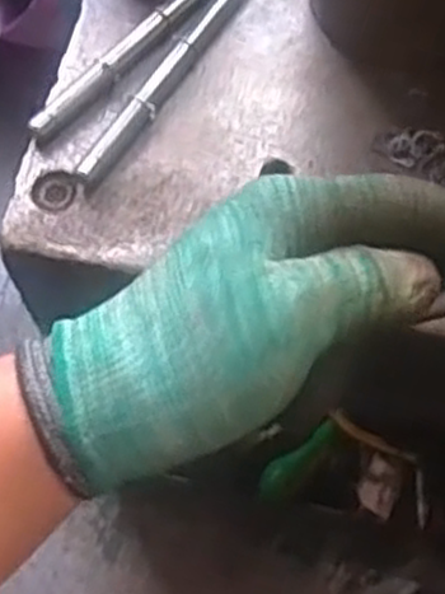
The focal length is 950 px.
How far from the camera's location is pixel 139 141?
0.45 m

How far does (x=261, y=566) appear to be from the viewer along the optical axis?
2.612ft

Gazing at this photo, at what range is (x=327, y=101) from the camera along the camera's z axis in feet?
1.49

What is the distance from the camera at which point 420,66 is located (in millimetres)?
456

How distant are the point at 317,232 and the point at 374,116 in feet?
0.57

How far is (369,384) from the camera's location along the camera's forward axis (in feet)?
2.59

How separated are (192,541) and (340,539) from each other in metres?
0.12

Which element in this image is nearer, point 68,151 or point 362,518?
point 68,151

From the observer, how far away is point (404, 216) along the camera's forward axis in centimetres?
30.0

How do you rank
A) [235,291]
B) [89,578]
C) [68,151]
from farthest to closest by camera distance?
1. [89,578]
2. [68,151]
3. [235,291]

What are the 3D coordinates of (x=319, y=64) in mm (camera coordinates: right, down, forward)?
(48, -116, 463)

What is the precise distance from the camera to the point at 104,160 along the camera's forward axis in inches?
17.02

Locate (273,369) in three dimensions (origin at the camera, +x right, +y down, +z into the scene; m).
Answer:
(0.015, 0.021, 0.278)

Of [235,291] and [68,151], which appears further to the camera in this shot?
[68,151]

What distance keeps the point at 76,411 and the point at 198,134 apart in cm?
19.8

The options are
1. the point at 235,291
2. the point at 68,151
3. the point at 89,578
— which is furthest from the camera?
the point at 89,578

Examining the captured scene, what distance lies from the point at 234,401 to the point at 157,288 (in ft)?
0.14

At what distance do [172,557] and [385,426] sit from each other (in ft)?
0.67

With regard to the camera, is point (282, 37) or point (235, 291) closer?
point (235, 291)

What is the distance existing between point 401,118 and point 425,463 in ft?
1.35

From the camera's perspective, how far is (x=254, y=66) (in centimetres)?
46.4

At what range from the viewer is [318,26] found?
0.47 meters

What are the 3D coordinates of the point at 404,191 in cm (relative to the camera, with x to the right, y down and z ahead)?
(5.9, -3.4, 30.3)
